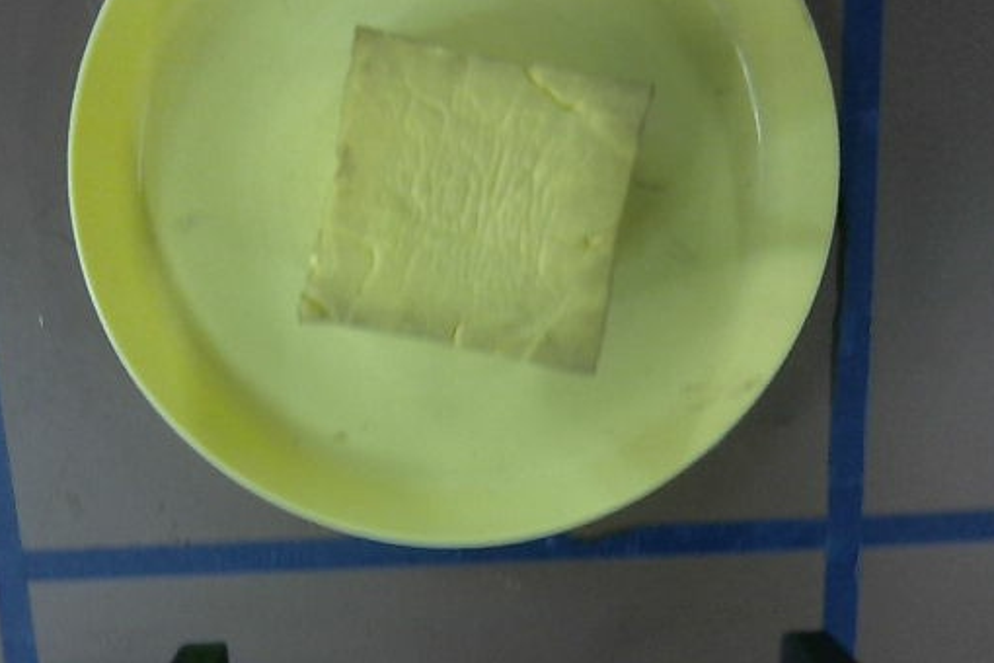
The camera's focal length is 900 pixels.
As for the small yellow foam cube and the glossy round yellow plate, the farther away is the glossy round yellow plate.
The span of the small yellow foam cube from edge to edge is 56 mm.
